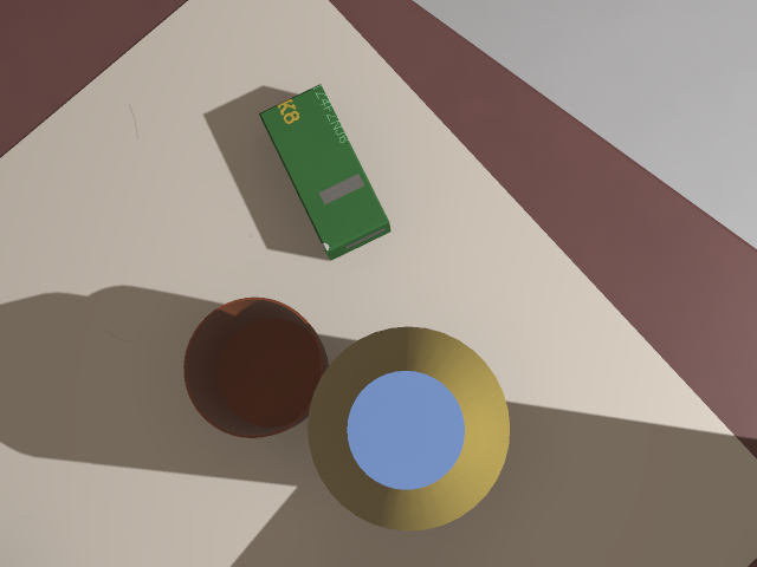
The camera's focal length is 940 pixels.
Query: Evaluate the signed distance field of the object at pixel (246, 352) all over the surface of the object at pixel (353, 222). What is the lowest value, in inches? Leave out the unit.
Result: 1.1
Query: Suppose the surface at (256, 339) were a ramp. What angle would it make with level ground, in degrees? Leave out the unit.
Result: 0
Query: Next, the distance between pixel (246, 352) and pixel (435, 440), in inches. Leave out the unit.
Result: 7.0
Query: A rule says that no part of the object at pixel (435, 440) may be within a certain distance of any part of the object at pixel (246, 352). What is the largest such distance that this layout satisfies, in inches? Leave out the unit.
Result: 0.2
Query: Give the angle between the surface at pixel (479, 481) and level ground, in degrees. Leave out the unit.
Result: 60
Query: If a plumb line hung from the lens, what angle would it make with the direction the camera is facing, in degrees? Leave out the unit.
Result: 8
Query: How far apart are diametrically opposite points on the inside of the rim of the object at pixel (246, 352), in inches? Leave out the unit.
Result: 2.0
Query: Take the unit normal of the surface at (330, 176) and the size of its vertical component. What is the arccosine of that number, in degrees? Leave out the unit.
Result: 0
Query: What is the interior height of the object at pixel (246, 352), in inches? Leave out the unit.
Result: 1.8
